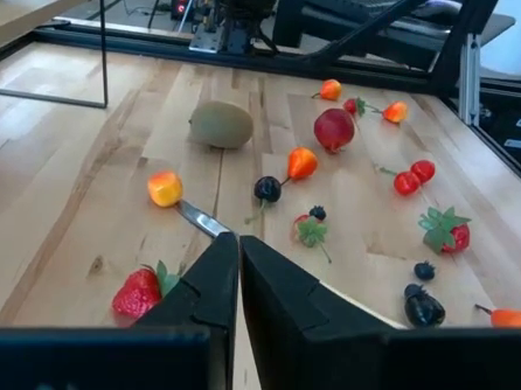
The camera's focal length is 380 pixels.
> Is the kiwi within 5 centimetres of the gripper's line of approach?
Yep.
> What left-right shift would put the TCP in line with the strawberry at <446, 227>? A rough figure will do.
Right 20 centimetres.
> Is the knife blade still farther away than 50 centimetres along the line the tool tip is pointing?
Nope.
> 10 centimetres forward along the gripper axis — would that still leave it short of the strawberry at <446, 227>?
Yep.
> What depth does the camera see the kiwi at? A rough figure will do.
41 centimetres.
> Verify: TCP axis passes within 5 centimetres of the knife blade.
Nope.
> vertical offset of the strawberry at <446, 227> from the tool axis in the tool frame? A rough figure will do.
Down 9 centimetres.
